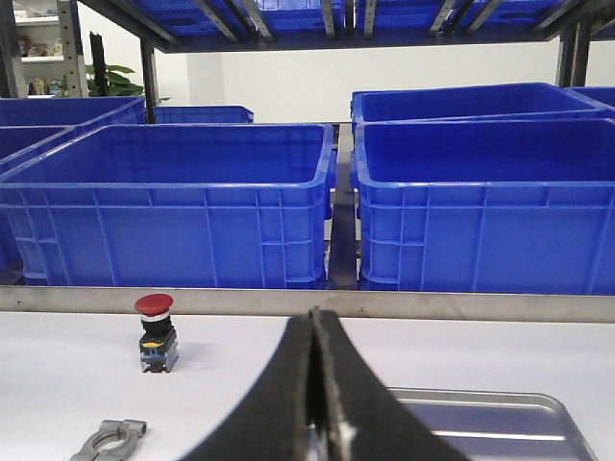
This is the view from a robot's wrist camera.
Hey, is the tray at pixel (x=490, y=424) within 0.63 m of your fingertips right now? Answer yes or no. yes
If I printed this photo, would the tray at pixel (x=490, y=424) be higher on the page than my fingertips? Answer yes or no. no
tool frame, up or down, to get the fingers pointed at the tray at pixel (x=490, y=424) down
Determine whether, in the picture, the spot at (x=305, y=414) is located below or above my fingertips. below
